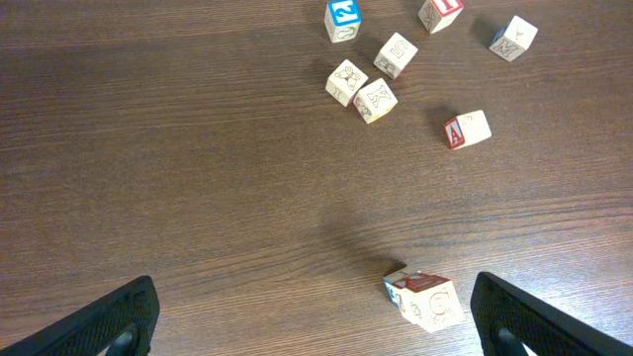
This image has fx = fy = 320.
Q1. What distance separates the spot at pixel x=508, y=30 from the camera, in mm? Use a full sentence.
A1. Judging by eye, the spot at pixel x=508, y=30 is 355 mm from the camera.

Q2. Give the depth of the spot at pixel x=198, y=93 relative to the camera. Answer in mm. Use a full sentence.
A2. From the lens, the spot at pixel x=198, y=93 is about 344 mm away.

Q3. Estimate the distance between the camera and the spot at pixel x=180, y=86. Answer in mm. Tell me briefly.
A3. The spot at pixel x=180, y=86 sits 344 mm from the camera.

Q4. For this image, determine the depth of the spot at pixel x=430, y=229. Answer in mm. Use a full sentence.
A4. The spot at pixel x=430, y=229 has a depth from the camera of 342 mm.

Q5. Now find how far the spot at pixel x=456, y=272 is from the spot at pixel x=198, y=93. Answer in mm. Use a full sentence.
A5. The estimated distance from the spot at pixel x=456, y=272 to the spot at pixel x=198, y=93 is 334 mm.

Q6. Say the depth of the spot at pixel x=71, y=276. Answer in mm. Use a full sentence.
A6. The spot at pixel x=71, y=276 is at a depth of 304 mm.

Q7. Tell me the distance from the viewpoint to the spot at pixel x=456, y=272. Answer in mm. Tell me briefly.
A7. The spot at pixel x=456, y=272 sits 337 mm from the camera.

